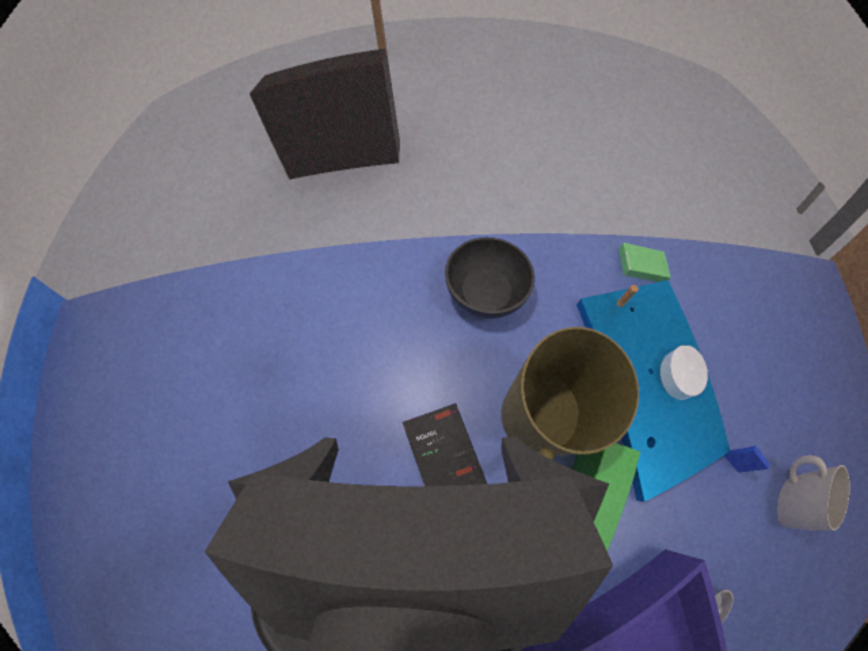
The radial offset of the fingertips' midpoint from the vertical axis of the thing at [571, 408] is 104 mm.
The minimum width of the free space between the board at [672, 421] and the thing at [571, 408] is 37 mm.
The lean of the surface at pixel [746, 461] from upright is 0 deg.
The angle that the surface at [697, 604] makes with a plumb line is 0 deg.
